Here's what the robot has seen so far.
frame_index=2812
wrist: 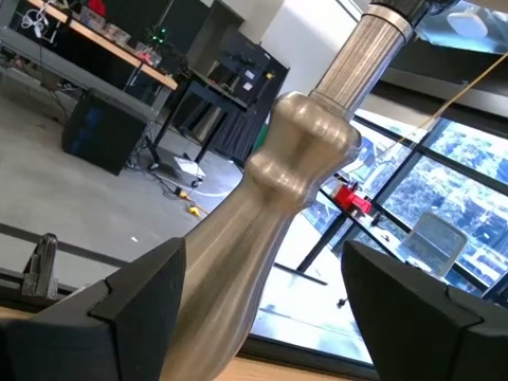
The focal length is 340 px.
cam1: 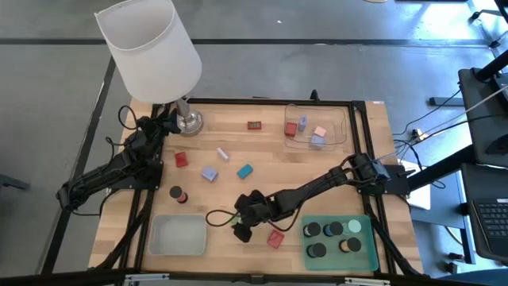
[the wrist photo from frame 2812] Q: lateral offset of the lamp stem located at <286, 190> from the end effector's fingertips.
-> right: 12 millimetres
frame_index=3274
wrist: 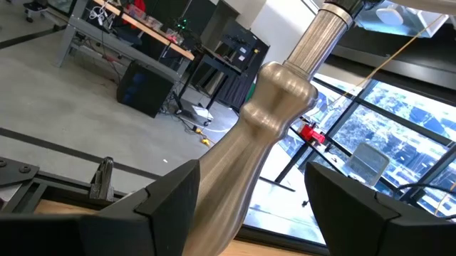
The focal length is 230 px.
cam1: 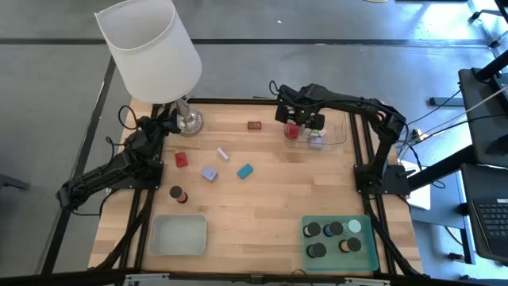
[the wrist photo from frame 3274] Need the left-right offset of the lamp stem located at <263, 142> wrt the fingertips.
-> right: 10 millimetres
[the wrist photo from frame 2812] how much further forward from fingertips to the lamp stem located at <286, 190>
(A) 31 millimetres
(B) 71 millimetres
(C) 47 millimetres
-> A
